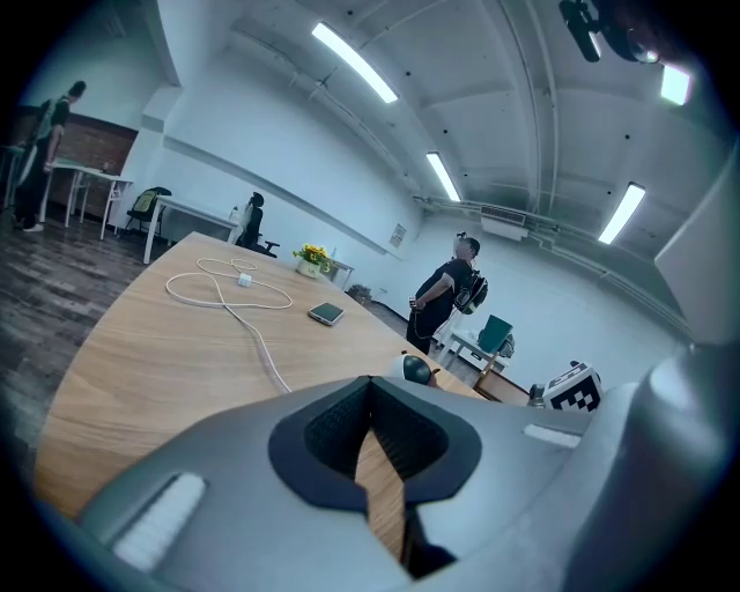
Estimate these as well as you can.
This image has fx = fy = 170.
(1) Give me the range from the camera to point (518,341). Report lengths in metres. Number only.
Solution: 2.782
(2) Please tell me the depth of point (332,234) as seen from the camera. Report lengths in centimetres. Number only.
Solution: 337.2
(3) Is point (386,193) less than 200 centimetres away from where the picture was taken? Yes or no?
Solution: No
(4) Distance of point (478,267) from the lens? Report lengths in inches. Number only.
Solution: 141.3
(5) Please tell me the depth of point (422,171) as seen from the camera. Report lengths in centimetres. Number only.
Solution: 325.9
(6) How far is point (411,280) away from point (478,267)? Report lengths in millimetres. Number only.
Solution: 1707
